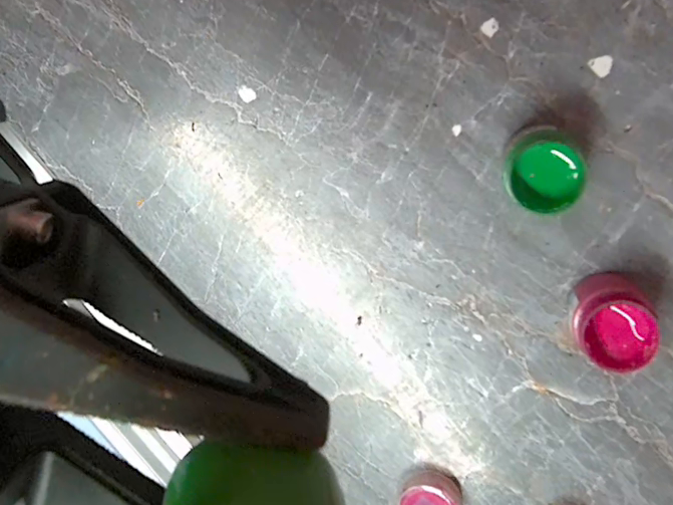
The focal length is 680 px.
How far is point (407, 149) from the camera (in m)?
0.321
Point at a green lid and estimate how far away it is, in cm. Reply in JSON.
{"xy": [542, 158], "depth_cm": 27.6}
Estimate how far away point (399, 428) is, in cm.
35.6
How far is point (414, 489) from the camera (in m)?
0.350
